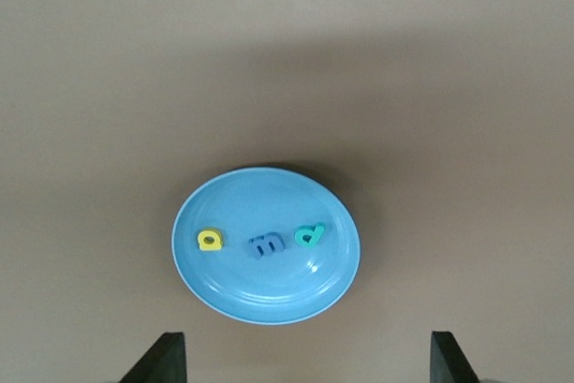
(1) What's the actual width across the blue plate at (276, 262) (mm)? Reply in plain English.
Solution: The real-world width of the blue plate at (276, 262) is close to 198mm.
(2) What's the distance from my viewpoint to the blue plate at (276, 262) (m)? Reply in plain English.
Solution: The blue plate at (276, 262) sits 0.469m from the camera.
